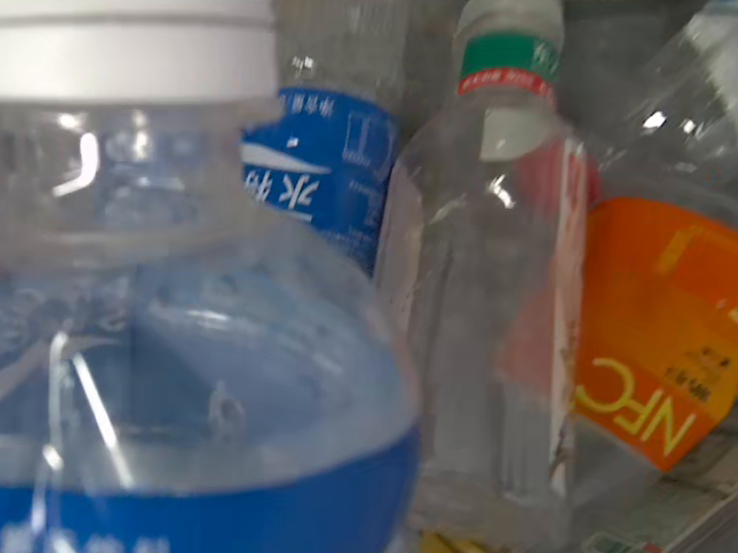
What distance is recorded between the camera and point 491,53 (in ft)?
0.954

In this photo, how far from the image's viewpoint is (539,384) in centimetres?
25.5

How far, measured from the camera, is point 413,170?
0.884 feet

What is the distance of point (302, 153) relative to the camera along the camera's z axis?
0.806ft

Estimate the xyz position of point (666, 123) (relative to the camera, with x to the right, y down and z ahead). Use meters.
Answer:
(0.104, -0.054, 0.307)

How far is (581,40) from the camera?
0.342m

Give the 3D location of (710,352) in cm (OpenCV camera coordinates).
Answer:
(10.6, 2.5, 27.4)

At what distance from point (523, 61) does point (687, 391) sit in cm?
12.4

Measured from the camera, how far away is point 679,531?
0.888ft

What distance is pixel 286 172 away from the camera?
9.60 inches

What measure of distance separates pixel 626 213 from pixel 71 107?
0.269 m

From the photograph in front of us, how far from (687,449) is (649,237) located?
0.070 m

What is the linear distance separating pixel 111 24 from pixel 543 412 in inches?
8.85

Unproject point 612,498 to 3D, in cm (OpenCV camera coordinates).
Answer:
(7.8, 7.3, 27.4)

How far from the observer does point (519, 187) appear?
0.894 feet

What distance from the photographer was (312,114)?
0.819 feet

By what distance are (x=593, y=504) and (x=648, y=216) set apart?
0.327ft
